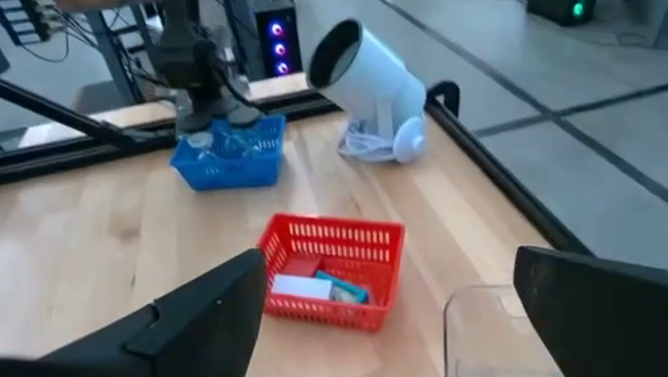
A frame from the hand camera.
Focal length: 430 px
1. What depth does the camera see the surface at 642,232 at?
159.2 cm
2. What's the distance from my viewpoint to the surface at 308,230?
50.1 cm
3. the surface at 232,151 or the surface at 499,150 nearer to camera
the surface at 232,151
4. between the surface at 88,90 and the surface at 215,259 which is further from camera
the surface at 88,90
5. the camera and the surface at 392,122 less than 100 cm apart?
yep
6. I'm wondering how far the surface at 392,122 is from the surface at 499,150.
165.5 cm
